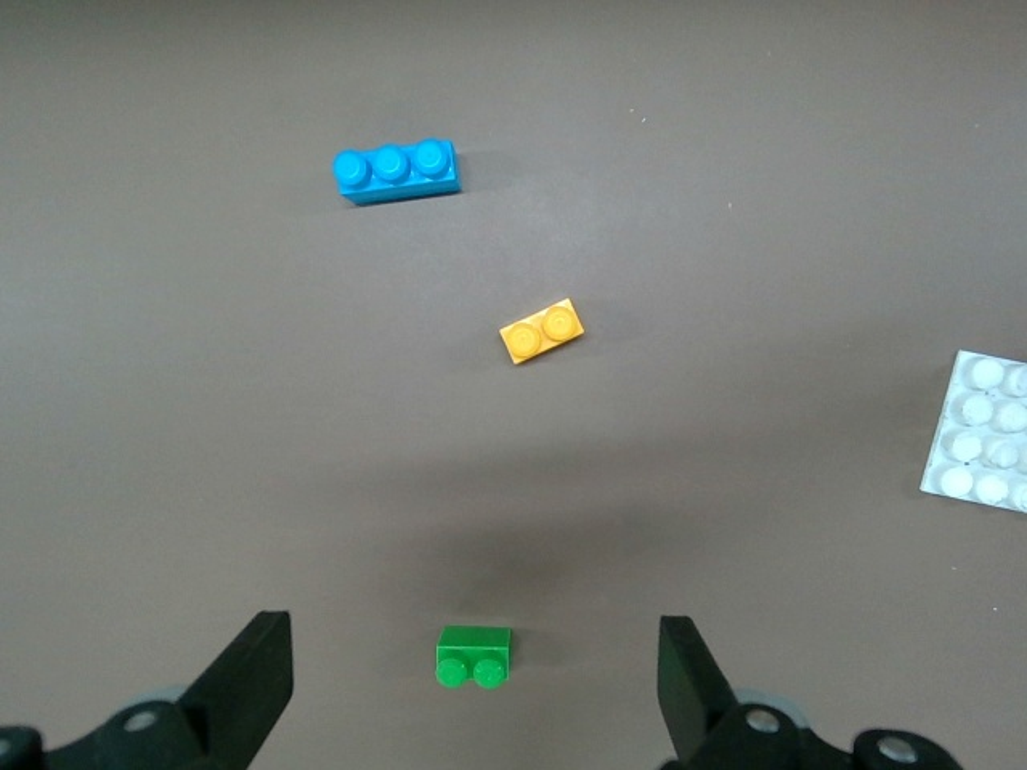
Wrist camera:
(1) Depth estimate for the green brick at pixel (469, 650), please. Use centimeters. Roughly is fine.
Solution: 53 centimeters
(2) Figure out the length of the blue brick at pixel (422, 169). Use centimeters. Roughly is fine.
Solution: 9 centimeters
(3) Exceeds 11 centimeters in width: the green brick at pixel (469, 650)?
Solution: No
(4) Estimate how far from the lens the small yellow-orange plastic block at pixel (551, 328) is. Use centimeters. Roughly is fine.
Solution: 50 centimeters
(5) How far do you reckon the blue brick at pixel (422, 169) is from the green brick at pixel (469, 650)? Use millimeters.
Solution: 398 millimeters
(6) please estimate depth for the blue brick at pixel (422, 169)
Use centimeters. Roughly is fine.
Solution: 48 centimeters
